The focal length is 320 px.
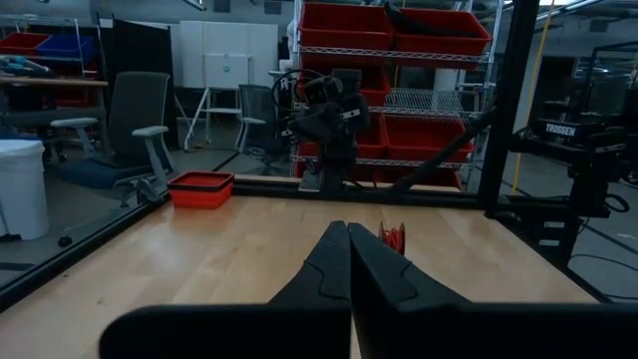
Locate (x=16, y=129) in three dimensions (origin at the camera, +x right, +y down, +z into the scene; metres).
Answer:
(-2.531, -0.441, 2.655)

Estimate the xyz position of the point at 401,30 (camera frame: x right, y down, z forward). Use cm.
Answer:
(46.1, -87.2, 184.4)

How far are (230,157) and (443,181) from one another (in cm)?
272.3

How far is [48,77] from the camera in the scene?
10.769 feet

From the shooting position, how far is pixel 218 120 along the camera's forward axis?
5099 mm

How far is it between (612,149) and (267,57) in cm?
444.8

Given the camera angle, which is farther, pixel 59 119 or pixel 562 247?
pixel 59 119

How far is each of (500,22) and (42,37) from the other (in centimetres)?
519.6

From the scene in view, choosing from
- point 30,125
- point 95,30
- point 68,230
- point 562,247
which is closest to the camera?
point 562,247

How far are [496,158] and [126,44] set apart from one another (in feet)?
14.36

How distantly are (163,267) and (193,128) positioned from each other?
490.2 centimetres

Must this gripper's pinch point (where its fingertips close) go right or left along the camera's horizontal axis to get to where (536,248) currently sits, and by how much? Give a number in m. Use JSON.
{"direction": "right", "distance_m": 0.368}

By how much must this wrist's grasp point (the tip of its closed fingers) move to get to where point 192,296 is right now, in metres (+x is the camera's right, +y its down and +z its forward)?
(-0.167, 0.121, 0.284)

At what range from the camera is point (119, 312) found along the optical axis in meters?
0.36

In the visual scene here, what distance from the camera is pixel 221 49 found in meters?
4.54

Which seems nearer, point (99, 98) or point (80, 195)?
point (80, 195)

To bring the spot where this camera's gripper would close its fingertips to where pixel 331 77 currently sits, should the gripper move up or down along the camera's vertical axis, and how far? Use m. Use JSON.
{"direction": "up", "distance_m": 0.218}

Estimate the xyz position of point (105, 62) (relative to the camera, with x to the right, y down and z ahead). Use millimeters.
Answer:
(-2698, -1498, 3990)

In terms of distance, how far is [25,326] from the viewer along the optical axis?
1.092 feet

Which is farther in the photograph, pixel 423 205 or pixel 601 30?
pixel 601 30

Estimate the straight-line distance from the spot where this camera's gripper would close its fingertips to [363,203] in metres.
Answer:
0.65

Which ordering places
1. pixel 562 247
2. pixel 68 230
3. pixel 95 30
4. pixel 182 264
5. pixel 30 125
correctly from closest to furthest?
pixel 182 264, pixel 562 247, pixel 68 230, pixel 30 125, pixel 95 30

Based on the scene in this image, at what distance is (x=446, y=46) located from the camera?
1.79m

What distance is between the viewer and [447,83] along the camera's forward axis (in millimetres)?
2365

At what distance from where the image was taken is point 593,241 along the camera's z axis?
2.35m

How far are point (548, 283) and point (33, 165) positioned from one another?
2.60 meters

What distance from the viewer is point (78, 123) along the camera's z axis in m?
2.02
